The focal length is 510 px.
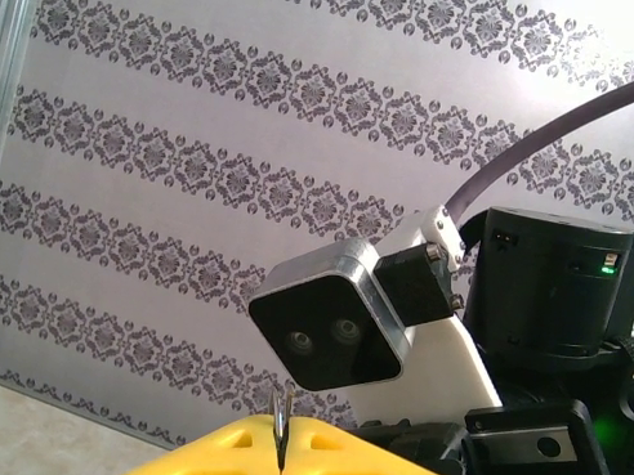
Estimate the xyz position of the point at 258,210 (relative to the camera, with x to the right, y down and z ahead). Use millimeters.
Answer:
(-78, -35, 667)

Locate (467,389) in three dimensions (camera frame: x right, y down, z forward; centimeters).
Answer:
(5.1, 5.2, 17.4)

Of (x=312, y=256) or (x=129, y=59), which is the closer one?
(x=312, y=256)

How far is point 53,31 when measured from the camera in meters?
0.663

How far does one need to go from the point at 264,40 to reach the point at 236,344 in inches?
15.74

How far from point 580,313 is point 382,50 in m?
0.511

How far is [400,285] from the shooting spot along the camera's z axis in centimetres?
15.6

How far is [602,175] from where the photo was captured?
2.116 feet

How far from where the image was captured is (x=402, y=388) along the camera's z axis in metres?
0.179

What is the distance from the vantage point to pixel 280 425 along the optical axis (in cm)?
8.4

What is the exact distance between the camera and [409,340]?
163 millimetres

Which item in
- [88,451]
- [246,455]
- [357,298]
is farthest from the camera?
[88,451]

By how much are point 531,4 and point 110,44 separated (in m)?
0.530

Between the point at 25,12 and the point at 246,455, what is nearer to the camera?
the point at 246,455

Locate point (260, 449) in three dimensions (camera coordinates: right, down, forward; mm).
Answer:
(-9, 33, 76)

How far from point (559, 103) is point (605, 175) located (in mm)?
104

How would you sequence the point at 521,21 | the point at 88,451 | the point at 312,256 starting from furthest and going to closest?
the point at 521,21 → the point at 88,451 → the point at 312,256

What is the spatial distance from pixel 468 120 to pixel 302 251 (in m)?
0.263

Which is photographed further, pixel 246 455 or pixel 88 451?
pixel 88 451

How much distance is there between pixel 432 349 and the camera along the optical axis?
0.560ft

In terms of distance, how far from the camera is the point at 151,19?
656 millimetres

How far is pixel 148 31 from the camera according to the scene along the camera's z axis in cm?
65.7

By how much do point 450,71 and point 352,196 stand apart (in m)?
0.192
